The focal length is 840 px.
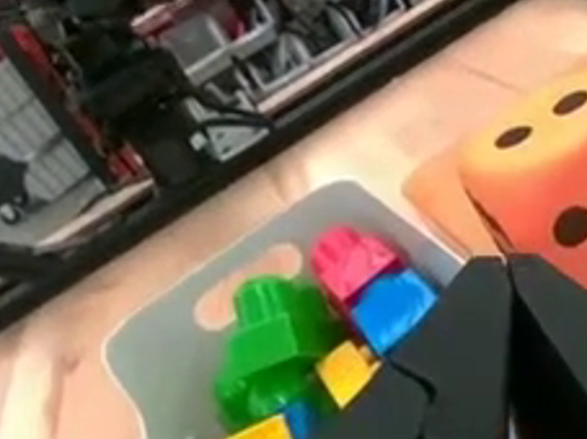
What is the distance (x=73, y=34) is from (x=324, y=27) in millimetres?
1813

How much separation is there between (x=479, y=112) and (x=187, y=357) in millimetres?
290

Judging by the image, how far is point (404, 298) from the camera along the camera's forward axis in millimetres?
323

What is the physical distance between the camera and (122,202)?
797 mm

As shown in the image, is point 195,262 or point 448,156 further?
point 195,262

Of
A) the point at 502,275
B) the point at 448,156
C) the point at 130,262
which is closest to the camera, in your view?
the point at 502,275

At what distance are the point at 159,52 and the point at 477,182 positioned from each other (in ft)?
1.408

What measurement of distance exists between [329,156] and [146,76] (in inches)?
6.44

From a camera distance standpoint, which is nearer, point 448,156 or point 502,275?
point 502,275

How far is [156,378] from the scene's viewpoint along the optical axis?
400mm

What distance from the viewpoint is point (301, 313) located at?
0.356m

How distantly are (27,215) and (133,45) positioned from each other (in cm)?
340.9

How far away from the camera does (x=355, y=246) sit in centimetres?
37.1

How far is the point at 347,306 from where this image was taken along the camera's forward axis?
353 mm

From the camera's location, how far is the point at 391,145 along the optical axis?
62.2cm

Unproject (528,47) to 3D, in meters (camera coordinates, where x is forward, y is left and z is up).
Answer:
(0.633, -0.185, 0.135)

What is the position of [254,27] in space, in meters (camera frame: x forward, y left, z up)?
(2.307, 0.101, 0.531)

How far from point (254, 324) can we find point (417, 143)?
28.7 centimetres

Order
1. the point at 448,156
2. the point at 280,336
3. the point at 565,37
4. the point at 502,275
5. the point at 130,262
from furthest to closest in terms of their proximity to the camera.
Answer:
the point at 130,262 → the point at 565,37 → the point at 448,156 → the point at 280,336 → the point at 502,275

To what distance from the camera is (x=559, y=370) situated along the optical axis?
0.246ft

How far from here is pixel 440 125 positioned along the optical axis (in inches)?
23.80

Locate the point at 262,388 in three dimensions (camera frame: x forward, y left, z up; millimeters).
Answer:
(353, 11, -68)

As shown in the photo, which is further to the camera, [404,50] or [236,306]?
[404,50]
